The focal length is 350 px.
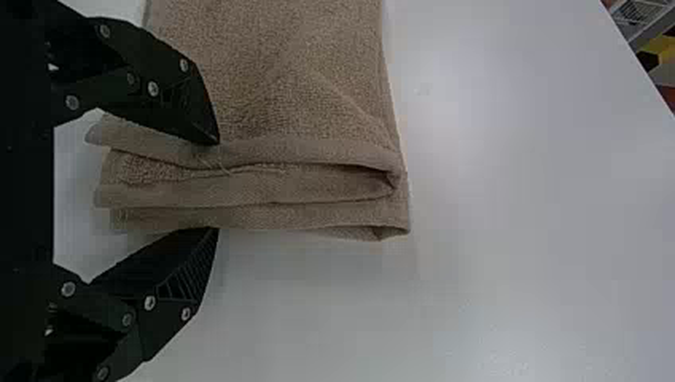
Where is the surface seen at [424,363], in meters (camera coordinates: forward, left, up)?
(0.186, -0.044, -0.094)

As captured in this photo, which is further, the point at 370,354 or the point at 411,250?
the point at 411,250

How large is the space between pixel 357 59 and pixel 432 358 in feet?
0.644

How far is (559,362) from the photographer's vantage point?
0.208 metres

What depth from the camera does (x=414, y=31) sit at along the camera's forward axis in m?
0.307

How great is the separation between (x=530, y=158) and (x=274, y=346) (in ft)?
0.778

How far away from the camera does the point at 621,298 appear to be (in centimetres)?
24.1

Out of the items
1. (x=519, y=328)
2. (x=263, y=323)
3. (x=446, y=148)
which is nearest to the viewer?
(x=263, y=323)

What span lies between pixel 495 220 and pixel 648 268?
13.1cm

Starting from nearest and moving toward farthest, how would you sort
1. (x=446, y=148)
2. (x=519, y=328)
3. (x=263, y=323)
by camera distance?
1. (x=263, y=323)
2. (x=519, y=328)
3. (x=446, y=148)

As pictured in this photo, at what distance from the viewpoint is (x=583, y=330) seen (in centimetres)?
22.2

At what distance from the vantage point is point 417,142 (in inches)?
9.96

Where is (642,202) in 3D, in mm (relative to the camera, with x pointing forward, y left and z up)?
(288, -252, -11)

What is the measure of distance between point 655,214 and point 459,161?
182 millimetres

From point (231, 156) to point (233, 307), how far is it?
0.084 m

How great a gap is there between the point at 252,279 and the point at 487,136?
20.8cm

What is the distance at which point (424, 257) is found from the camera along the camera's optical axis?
0.214m

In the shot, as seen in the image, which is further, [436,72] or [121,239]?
[436,72]

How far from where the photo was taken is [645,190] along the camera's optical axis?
0.972 ft

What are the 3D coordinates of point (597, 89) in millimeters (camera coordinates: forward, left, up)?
(341, -254, 99)

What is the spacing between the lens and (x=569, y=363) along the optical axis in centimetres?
20.9

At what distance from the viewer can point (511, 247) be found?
23.5 centimetres

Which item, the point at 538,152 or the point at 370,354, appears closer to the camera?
the point at 370,354
